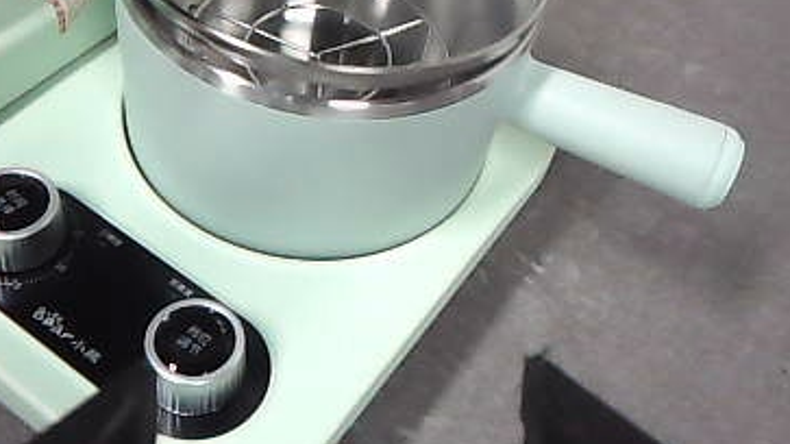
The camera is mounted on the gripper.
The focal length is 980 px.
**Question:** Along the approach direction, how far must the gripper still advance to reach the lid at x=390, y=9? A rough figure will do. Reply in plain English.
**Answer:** About 299 millimetres, forward only.

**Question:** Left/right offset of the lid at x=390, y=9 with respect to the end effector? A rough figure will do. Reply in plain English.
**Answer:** Maybe 22 millimetres right.

